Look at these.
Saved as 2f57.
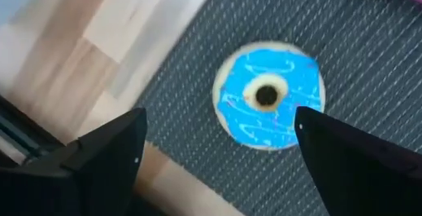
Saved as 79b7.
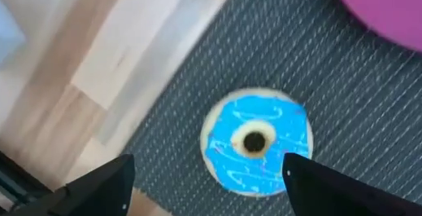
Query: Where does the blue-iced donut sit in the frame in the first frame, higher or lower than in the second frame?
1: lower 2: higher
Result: 2
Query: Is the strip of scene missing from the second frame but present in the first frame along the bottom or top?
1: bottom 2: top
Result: 1
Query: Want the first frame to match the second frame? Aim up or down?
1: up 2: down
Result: 1
